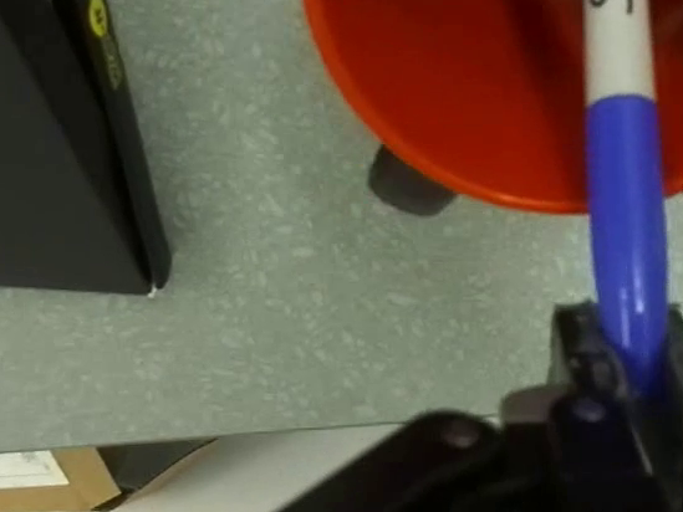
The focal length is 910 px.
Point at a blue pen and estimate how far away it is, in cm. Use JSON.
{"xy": [622, 112], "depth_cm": 15.9}
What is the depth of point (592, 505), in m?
0.099
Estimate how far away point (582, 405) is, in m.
0.128
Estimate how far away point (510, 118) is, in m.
0.191
